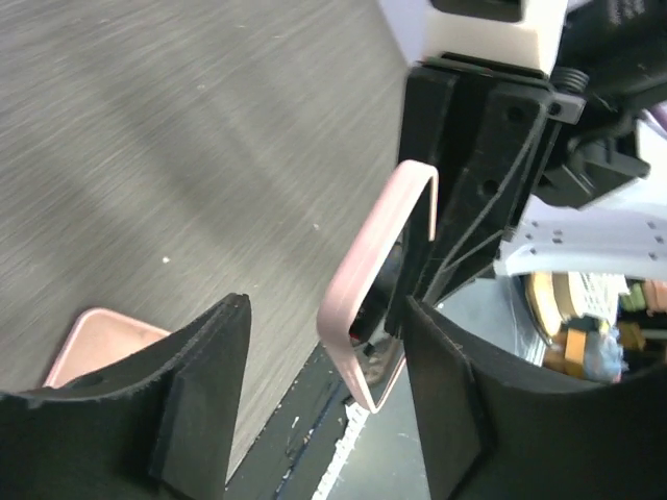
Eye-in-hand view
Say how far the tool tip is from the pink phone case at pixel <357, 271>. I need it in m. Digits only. 0.026
